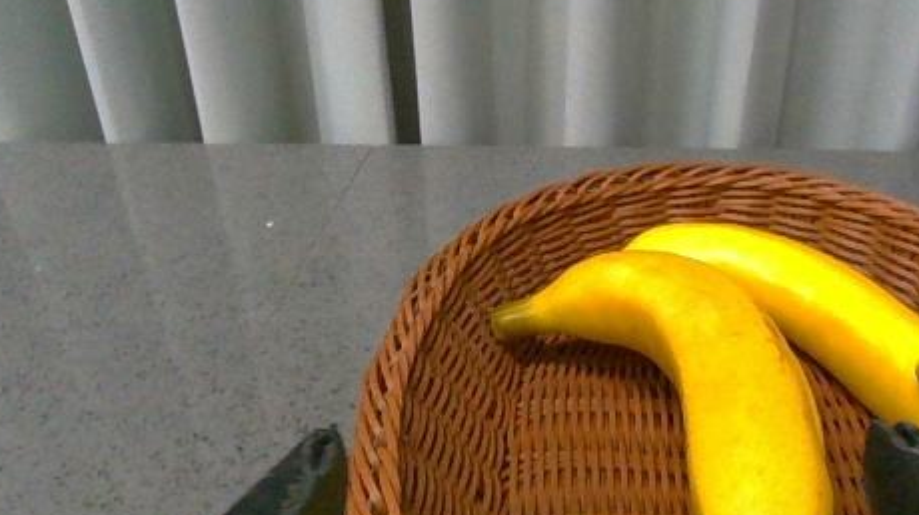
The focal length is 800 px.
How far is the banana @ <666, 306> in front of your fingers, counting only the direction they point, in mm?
The banana @ <666, 306> is 159 mm ahead.
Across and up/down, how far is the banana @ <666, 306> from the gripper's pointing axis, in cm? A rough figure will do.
Go 4 cm right and 8 cm down.
